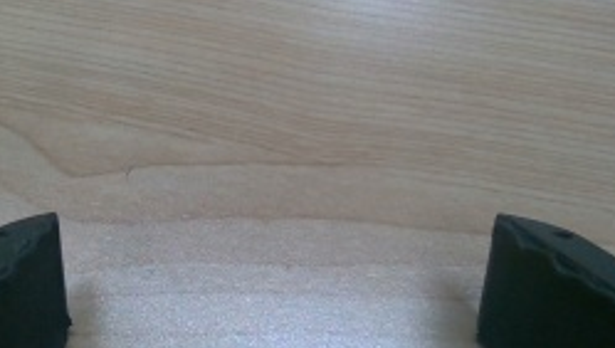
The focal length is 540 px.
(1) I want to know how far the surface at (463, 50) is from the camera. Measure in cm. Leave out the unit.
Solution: 14.9
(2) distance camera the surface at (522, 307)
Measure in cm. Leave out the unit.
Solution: 8.4
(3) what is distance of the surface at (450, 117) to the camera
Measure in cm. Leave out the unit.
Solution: 13.6
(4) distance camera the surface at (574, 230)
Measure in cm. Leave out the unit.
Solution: 12.4
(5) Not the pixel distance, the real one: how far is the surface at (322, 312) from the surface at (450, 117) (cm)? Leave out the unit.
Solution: 6.0
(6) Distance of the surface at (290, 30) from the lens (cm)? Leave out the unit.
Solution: 14.6
